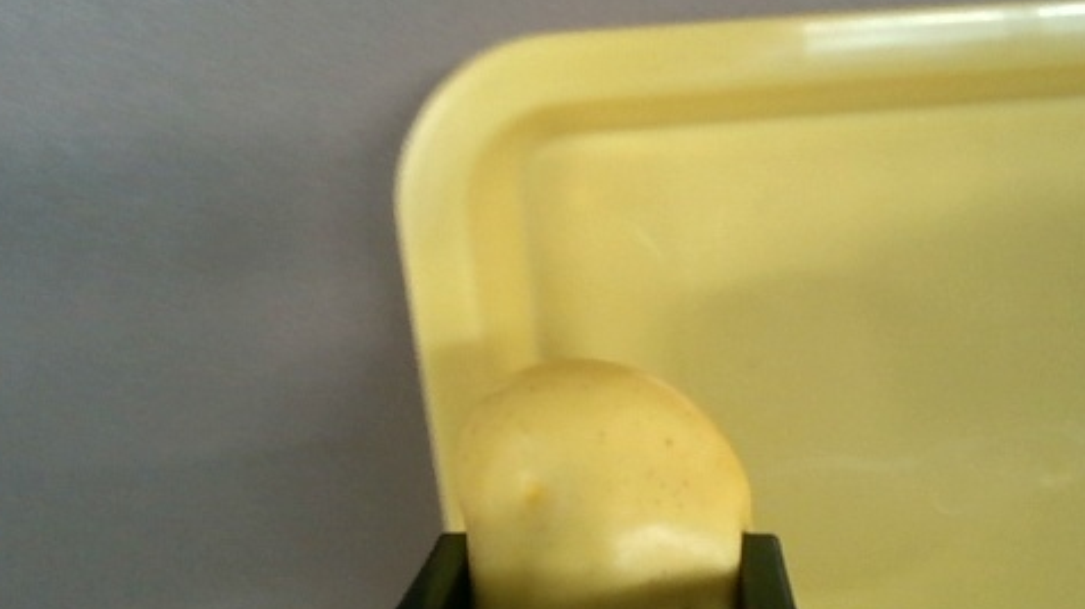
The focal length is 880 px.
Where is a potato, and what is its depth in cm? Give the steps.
Position in the image: (599, 487)
Edges: (474, 591), (733, 591)
Size in the image = 733 - 474 = 259 px
Real size ≈ 4.2 cm
Depth = focal length * real size / size in the image = 880 * 4.2 / 259 = 14.3 cm
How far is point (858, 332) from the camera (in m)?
0.233
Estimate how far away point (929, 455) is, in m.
0.243
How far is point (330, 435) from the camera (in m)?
0.230
